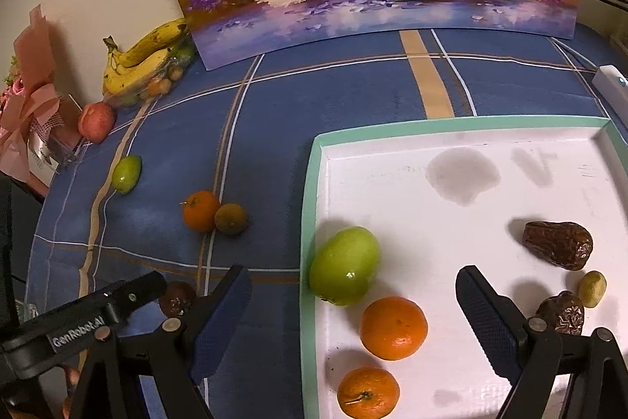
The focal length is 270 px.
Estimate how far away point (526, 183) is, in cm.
18.6
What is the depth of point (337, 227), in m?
0.196
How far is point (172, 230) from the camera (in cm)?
22.0
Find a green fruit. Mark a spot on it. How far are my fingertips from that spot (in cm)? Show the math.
Where the fingertips would meet: at (354, 268), depth: about 12.9 cm
Green fruit: at (342, 272), depth: about 14.7 cm
Ahead = object depth - fingertip depth = 14.7 - 12.9 = 1.8 cm
Right of the fingertips: about -0.6 cm
Down from the fingertips: about 0.7 cm
Straight-line distance = sqrt(ahead^2 + right^2 + down^2) = sqrt(1.8^2 + (-0.6)^2 + 0.7^2) = 2.0 cm
